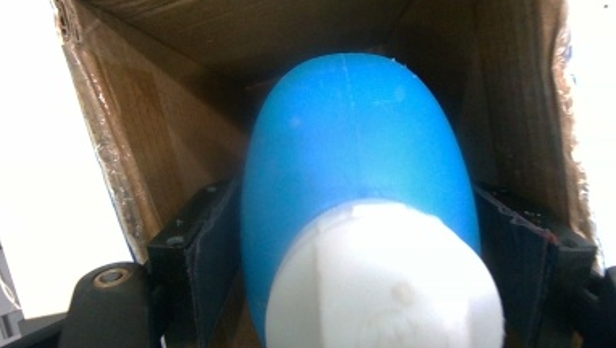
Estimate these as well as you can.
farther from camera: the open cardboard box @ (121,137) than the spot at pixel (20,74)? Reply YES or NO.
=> NO
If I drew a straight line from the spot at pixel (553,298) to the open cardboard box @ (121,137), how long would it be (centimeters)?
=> Roughly 9.3cm
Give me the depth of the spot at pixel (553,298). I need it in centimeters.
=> Roughly 6.3cm
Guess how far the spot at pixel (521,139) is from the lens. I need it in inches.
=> Roughly 3.4in
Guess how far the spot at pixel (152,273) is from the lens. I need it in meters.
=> Roughly 0.065m
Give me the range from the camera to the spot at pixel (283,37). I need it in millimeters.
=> Roughly 130mm
